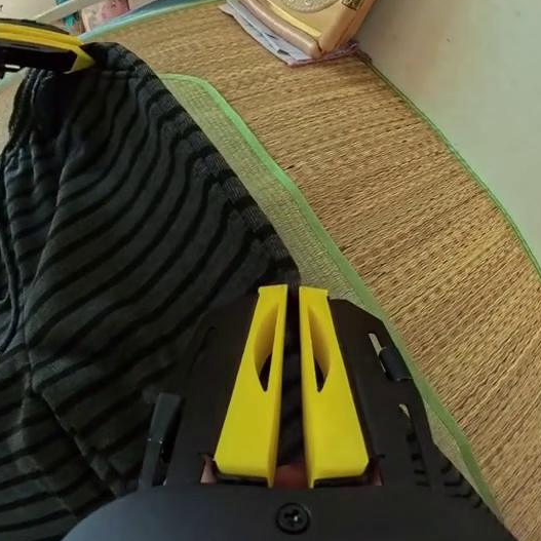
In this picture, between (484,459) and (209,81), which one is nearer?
(484,459)

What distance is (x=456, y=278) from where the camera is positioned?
23.8 cm

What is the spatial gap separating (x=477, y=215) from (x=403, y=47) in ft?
0.777

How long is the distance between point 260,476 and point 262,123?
12.01 inches

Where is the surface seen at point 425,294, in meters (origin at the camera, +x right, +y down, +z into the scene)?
(0.137, 0.019, 0.231)

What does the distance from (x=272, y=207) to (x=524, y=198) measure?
0.932ft

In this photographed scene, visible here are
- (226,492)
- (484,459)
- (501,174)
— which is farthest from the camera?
(501,174)

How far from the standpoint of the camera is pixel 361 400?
69mm

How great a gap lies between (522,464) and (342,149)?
0.379m

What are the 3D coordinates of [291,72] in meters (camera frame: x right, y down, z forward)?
(0.021, -0.253, 0.322)

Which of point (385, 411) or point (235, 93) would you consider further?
point (235, 93)

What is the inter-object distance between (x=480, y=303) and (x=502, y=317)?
0.032 metres

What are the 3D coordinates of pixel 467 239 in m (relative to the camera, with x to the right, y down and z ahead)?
(0.201, -0.036, 0.253)

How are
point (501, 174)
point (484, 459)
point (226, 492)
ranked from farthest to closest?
1. point (501, 174)
2. point (484, 459)
3. point (226, 492)

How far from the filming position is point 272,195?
253mm

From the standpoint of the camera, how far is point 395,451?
0.055 meters

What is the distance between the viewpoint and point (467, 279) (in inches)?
9.38

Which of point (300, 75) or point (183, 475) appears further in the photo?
point (300, 75)

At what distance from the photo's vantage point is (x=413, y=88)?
0.309 m

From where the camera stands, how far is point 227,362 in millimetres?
82

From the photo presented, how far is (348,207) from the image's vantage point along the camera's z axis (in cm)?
25.5

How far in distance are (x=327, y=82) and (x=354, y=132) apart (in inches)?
3.72

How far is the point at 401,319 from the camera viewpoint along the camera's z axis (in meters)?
0.222
